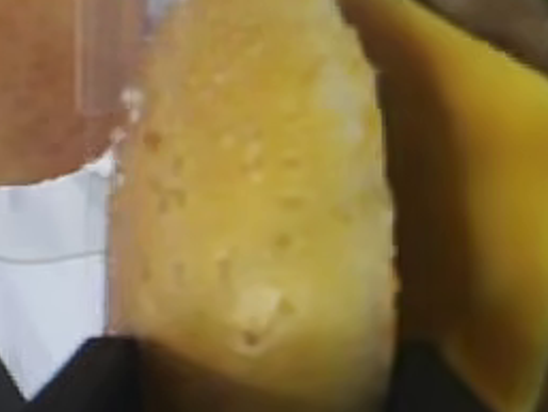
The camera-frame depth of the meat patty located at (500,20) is 13.5 cm.
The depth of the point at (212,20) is 12.0 cm.
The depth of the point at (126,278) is 12.0 cm.
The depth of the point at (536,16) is 13.6 cm.
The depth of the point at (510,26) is 13.4 cm.
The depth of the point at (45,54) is 31.5 cm.
